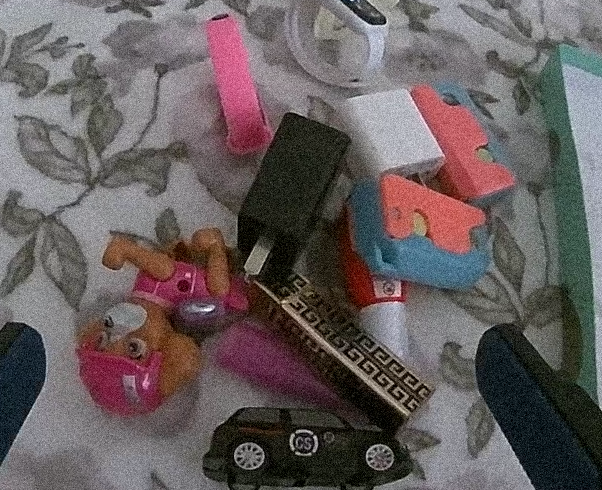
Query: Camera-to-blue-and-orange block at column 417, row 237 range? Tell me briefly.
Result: Roughly 19.3 cm from the viewpoint.
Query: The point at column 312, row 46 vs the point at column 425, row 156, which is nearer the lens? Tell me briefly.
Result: That's the point at column 425, row 156.
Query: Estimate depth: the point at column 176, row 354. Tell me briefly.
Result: Somewhere near 17.1 cm.
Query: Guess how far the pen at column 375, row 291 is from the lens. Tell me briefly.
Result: I'd estimate 20.6 cm.
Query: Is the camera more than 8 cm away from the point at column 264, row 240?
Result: Yes.
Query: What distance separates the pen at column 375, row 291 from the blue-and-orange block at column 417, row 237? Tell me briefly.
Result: I get 2.9 cm.
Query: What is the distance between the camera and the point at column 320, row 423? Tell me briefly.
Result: About 17.3 cm from the camera.
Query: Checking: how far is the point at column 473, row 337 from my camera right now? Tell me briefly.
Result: Close to 22.2 cm.
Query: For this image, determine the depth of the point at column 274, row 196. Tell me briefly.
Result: Around 19.4 cm.
